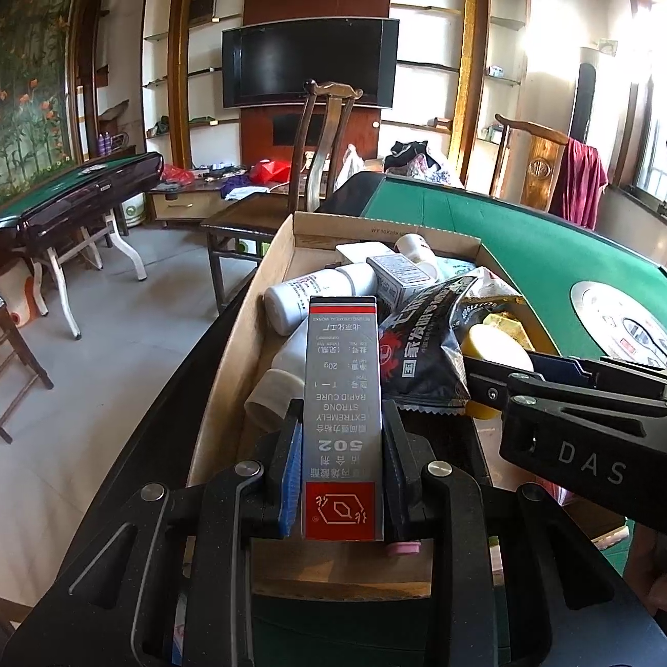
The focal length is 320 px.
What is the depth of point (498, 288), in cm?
17.3
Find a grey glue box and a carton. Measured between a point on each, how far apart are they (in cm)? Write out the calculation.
Grey glue box: pixel (342, 411), depth ≈ 10.4 cm
Carton: pixel (227, 390), depth ≈ 14.7 cm
Gap across the image ≈ 5.6 cm
Depth gap = 14.7 - 10.4 = 4.3 cm
Straight-line distance = sqrt(gap across the image^2 + depth gap^2) = sqrt(5.6^2 + 4.3^2) = 7.1 cm
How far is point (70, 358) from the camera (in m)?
1.134
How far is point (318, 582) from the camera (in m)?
0.100
